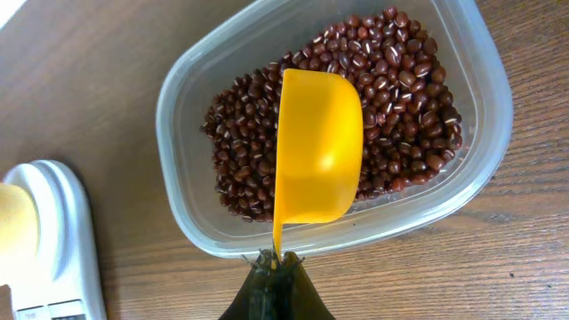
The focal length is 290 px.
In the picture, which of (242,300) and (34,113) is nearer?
(242,300)

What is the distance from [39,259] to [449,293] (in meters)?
0.365

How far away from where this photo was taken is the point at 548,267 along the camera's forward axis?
0.467 feet

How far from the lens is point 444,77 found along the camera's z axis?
0.426ft

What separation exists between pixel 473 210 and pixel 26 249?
38.1 cm

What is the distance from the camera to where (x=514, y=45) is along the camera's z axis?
0.502 feet

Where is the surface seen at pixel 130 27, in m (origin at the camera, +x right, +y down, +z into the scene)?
(-0.163, -0.142, 0.307)

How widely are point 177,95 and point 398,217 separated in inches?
5.21

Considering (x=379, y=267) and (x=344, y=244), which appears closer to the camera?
(x=344, y=244)

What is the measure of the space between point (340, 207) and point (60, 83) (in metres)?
0.416

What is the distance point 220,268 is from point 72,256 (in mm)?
173

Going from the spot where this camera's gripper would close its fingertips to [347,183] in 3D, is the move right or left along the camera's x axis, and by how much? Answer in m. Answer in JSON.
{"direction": "right", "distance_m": 0.025}

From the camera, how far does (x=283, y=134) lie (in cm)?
10.7

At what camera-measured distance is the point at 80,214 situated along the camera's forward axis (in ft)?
0.987

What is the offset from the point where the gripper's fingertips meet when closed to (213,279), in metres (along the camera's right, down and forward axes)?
(-0.056, 0.064, 0.142)

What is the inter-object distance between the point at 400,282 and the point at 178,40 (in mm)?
271

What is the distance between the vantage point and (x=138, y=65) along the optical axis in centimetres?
29.7

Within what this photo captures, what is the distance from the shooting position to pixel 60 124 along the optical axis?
36.2 centimetres

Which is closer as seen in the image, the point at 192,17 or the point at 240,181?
the point at 240,181

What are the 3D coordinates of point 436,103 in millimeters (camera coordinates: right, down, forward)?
(70, -25, 131)

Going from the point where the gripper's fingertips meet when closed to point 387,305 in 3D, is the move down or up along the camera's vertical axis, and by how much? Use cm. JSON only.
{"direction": "down", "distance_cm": 5.4}

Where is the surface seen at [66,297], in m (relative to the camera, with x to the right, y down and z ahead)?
(-0.222, 0.142, 0.294)

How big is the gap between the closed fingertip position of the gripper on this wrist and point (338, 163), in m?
0.042

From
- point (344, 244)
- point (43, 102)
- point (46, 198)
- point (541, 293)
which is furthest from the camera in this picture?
point (43, 102)

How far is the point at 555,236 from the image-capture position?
0.142 meters

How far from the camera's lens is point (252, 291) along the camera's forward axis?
6.6 centimetres

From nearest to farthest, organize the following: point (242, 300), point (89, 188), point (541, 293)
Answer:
1. point (242, 300)
2. point (541, 293)
3. point (89, 188)
